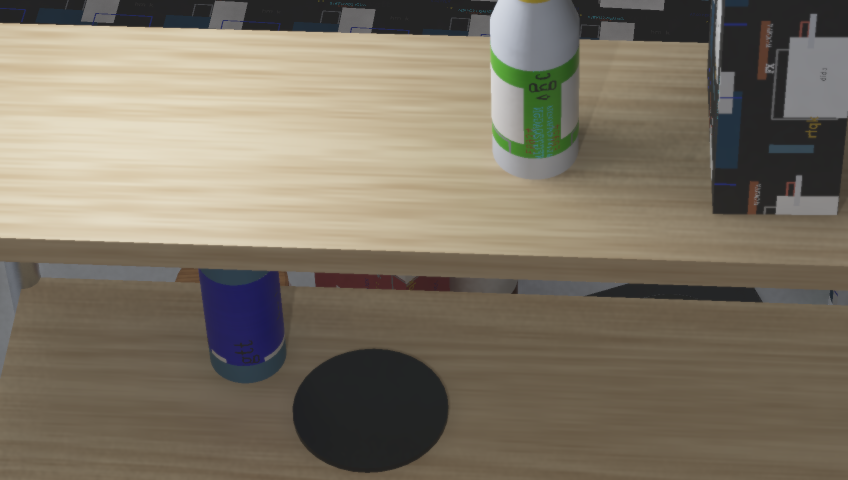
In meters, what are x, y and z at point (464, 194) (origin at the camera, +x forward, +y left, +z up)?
(1.441, -0.020, 0.023)

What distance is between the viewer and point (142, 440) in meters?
1.599

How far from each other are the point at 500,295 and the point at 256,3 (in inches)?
73.82

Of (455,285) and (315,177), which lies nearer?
(315,177)

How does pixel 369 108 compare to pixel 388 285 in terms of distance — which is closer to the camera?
pixel 369 108

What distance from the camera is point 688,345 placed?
163.5cm

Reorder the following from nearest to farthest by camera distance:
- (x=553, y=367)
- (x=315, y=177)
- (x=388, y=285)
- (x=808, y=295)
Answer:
(x=315, y=177) < (x=553, y=367) < (x=388, y=285) < (x=808, y=295)

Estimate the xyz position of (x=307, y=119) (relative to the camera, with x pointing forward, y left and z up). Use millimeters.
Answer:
(1482, 60, 62)

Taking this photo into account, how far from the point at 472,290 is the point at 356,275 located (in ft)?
0.247

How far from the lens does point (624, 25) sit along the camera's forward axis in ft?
11.311

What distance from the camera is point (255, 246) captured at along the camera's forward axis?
4.661ft

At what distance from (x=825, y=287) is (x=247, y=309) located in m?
0.341

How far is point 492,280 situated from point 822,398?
286 mm

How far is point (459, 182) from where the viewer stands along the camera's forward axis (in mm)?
1447

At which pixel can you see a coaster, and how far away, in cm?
(370, 410), 160.4 cm

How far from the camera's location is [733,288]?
6.395 ft

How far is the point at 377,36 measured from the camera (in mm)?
1524

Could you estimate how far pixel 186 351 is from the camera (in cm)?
164.4
